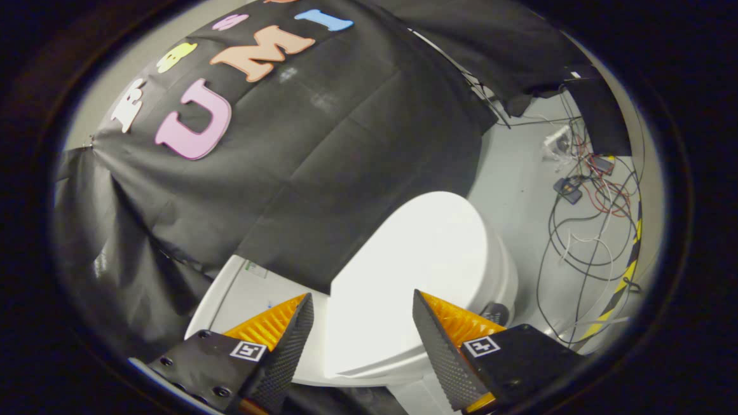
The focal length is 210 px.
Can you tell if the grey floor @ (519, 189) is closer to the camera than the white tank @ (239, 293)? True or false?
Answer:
false
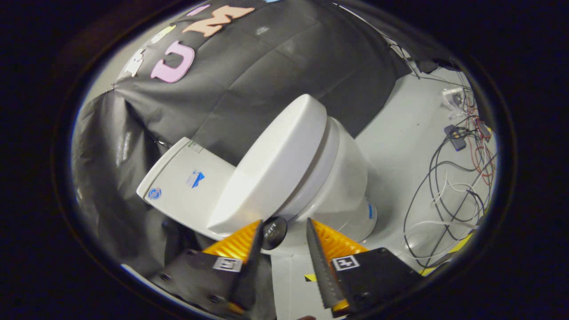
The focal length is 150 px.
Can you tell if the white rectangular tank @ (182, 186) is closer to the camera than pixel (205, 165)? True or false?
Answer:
true
